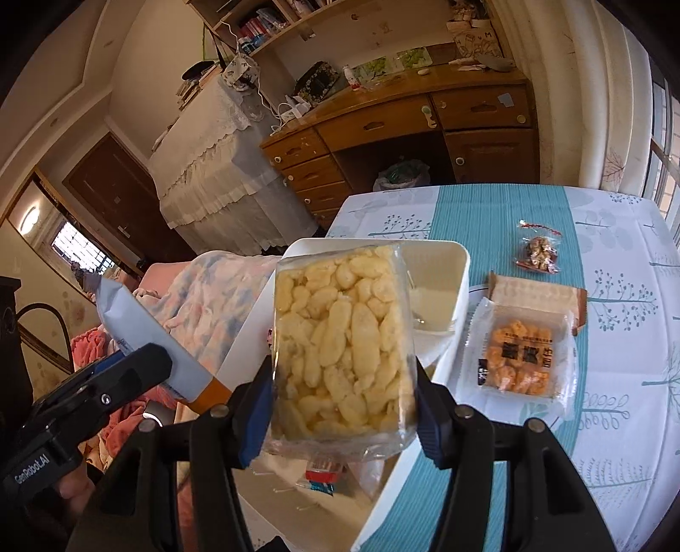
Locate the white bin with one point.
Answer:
(461,272)

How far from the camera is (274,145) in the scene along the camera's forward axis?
106.2cm

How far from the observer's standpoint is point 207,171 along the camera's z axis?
4.213ft

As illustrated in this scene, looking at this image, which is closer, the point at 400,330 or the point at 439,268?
the point at 400,330

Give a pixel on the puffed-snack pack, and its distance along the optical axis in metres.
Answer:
(342, 344), 0.100 metres

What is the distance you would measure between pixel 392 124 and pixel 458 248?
80.5 centimetres

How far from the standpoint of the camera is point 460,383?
0.227 m

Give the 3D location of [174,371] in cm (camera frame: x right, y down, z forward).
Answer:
(-8.0, 3.8, 10.3)

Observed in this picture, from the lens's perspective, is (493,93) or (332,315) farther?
(493,93)

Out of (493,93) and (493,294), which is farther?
(493,93)

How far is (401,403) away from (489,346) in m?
0.171

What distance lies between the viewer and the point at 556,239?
0.239 meters

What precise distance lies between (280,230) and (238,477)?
4.611ft

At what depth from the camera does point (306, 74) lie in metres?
0.989

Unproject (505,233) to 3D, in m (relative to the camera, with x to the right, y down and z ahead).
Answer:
(0.230, -0.083, 0.305)

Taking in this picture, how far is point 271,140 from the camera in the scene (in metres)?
1.049

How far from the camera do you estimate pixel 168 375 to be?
0.099 m

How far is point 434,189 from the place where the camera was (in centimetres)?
41.8
